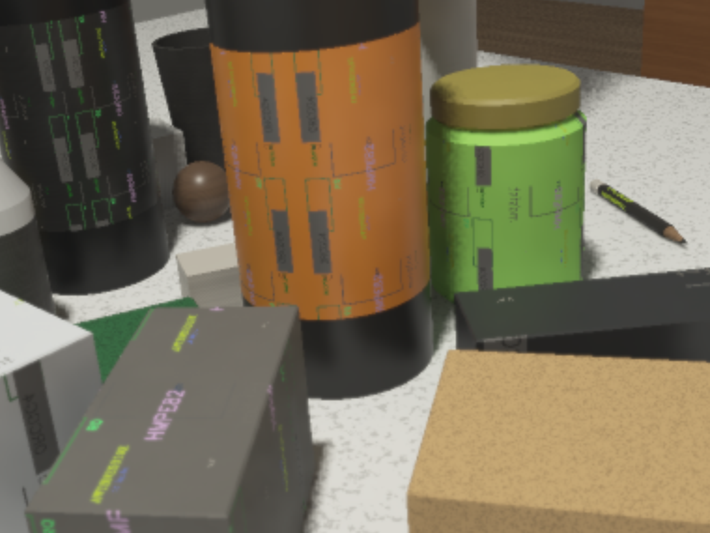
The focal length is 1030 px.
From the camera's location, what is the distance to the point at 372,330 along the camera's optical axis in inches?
17.67

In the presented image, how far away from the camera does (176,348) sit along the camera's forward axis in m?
0.357

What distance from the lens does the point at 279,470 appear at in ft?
1.112

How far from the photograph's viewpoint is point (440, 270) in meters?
0.531

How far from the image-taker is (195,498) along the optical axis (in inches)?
10.87

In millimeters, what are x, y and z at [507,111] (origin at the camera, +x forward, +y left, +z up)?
(479, -68, 70)

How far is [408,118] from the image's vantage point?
16.85 inches

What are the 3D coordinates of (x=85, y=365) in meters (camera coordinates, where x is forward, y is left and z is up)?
(0.353, 0.094, -0.035)

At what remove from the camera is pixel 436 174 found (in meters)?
0.510

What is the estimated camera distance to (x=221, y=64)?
419 millimetres

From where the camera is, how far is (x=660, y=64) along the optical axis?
1757 millimetres

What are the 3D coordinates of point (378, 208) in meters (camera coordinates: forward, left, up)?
(0.429, -0.009, 0.024)
